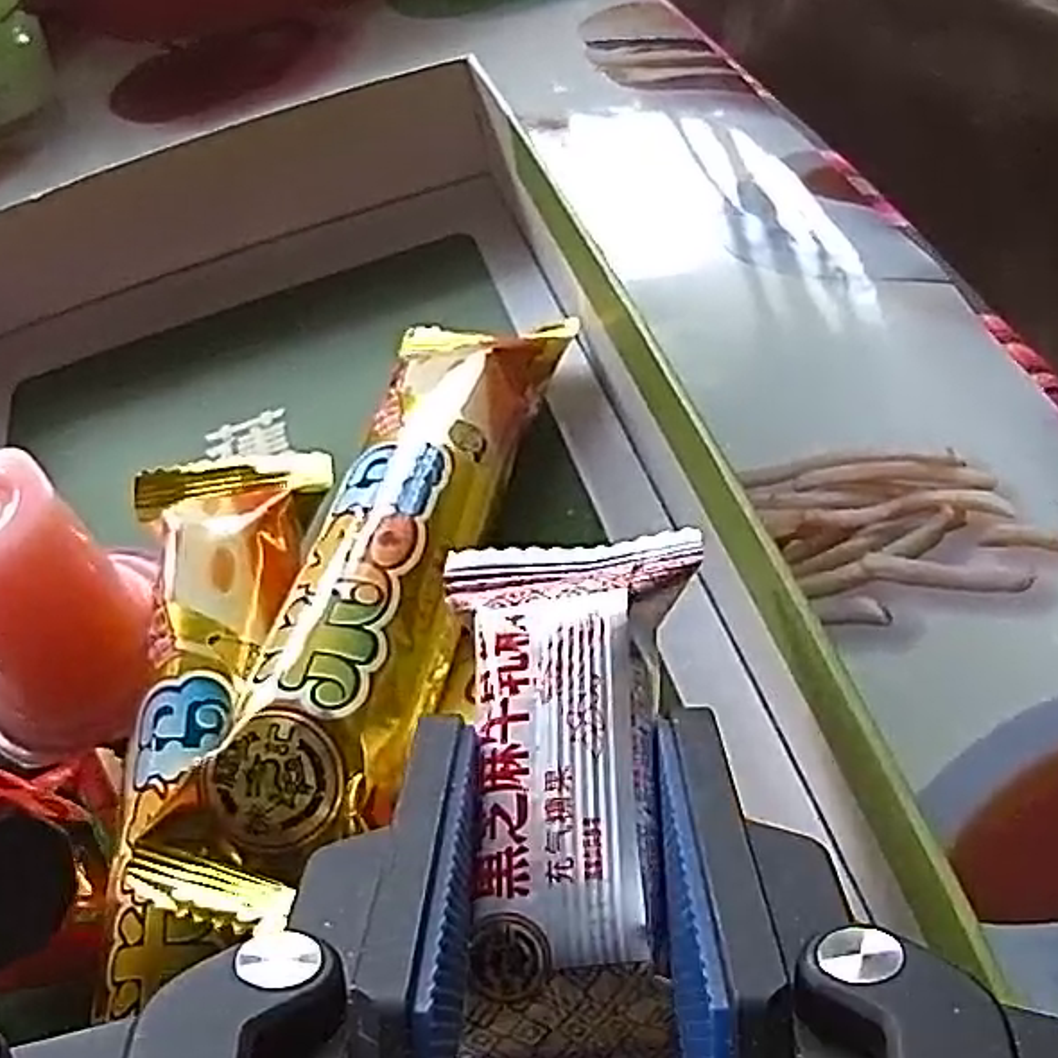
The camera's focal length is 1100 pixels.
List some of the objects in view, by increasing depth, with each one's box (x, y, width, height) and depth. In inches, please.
- yellow snack wrapper: [104, 848, 188, 171]; 4.6 in
- yellow snack wrapper: [210, 321, 367, 554]; 5.7 in
- yellow snack wrapper: [104, 454, 228, 563]; 6.6 in

